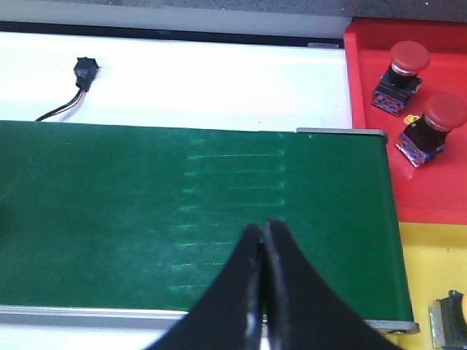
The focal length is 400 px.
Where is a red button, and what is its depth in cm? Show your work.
Position in the image: (409, 56)
Endpoints: (391, 57), (429, 57)
Size in pixels = 429 - 391 = 38 px
Actual size: about 3.5 cm
Depth = focal length * actual size / size in pixels = 400 * 3.5 / 38 = 36.8 cm
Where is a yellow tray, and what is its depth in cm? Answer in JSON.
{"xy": [448, 255], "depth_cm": 36.3}
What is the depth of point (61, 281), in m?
0.276
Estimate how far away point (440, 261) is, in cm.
36.0
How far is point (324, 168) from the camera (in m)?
0.330
